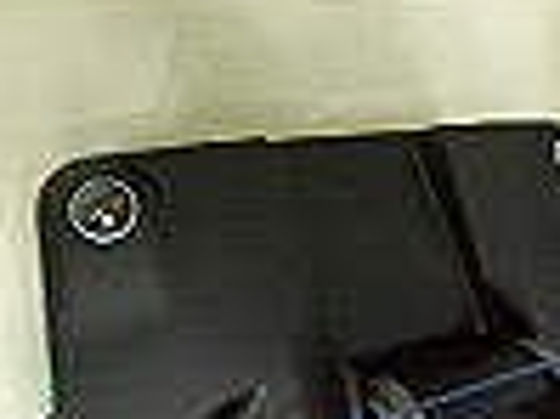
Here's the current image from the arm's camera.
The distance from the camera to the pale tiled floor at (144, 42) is 0.79 m.
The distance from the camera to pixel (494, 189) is 0.57 m.
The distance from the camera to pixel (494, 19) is 1.01 m.
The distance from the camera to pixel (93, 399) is 0.43 m.
